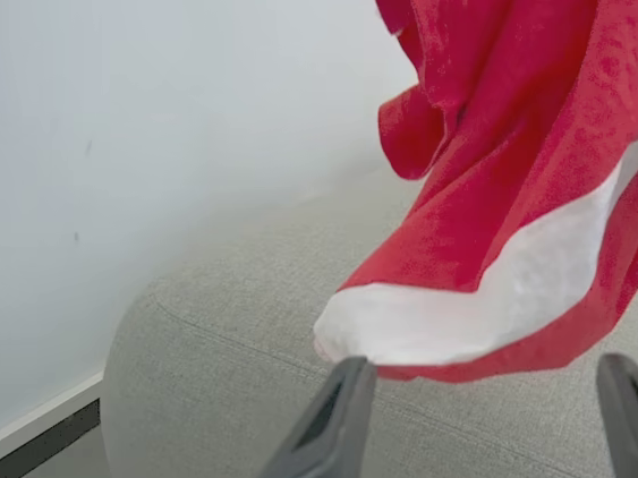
far object the surface at (x=501, y=161) vs the surface at (x=124, y=463) - The surface at (x=124, y=463)
larger camera distance the surface at (x=290, y=257) or the surface at (x=53, y=17) - The surface at (x=53, y=17)
the surface at (x=94, y=14) depth estimate - 654 mm
measured depth of the surface at (x=96, y=357) - 768 mm
the surface at (x=394, y=199) camera distance - 586 mm
estimated 3D distance, the surface at (x=124, y=463) to the surface at (x=501, y=161) - 437 mm
distance between the surface at (x=53, y=17) and the surface at (x=290, y=257) - 332 mm
